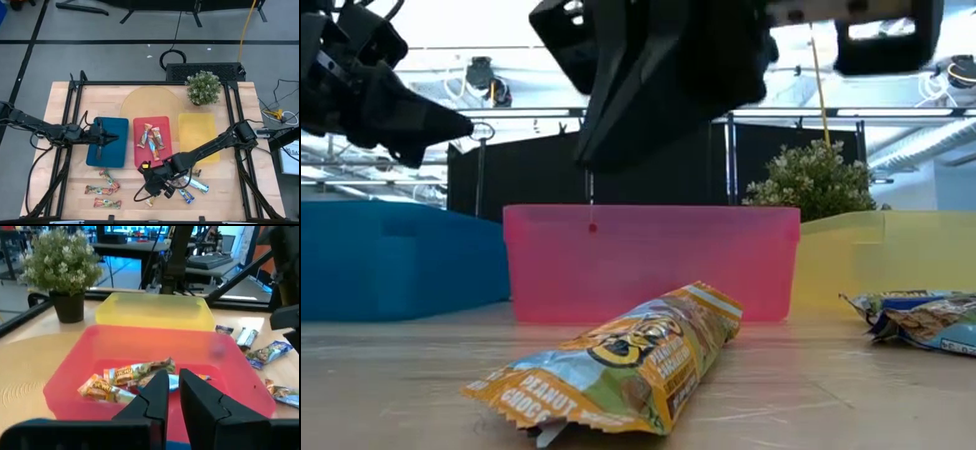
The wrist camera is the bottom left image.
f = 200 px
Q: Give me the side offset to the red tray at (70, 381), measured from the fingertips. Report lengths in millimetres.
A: left: 124 millimetres
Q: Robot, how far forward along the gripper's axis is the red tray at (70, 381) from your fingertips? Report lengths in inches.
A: 5.6 inches
